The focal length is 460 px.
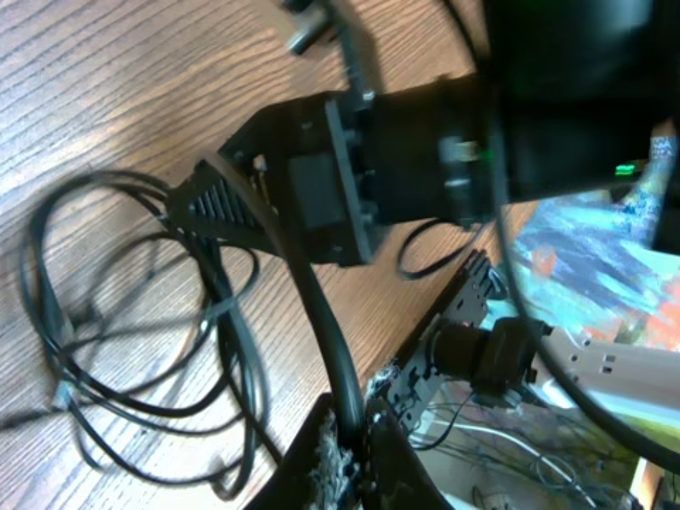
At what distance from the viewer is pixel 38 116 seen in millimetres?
307

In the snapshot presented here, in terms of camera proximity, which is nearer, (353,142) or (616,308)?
(353,142)

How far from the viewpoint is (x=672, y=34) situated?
0.402ft

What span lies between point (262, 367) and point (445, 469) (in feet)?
3.843

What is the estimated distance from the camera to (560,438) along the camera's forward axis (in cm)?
146.8

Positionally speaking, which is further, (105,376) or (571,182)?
(105,376)

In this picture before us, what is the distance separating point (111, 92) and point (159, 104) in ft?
0.110

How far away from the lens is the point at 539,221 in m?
1.080

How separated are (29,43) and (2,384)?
0.723 ft

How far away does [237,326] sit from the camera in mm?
409

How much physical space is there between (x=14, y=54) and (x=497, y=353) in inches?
17.69

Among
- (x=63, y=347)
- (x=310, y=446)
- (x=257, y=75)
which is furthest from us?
(x=257, y=75)

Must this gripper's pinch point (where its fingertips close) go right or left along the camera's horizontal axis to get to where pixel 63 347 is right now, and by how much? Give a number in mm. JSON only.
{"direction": "left", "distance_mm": 194}

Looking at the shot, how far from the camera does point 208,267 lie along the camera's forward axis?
38.5 centimetres

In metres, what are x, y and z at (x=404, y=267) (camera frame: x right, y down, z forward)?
(0.077, 0.014, 0.542)

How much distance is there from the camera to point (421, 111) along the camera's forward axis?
0.173 meters

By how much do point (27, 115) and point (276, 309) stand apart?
0.240 meters

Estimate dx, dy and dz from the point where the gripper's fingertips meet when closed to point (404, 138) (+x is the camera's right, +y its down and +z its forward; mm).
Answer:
(21, -78, 79)

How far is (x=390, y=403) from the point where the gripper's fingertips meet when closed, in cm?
43.0

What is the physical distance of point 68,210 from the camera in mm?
322

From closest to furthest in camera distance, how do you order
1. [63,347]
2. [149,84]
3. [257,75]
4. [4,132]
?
[4,132], [63,347], [149,84], [257,75]

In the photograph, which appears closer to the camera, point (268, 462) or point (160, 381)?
point (160, 381)

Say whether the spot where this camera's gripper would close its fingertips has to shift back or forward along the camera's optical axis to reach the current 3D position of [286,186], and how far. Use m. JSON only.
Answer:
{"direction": "forward", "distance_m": 0.086}

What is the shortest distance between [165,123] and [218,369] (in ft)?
0.674

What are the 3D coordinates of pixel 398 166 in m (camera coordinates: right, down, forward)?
(0.023, -0.034, 0.177)

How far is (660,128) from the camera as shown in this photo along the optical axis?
148 mm

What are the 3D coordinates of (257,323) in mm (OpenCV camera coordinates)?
(-75, 62, 422)
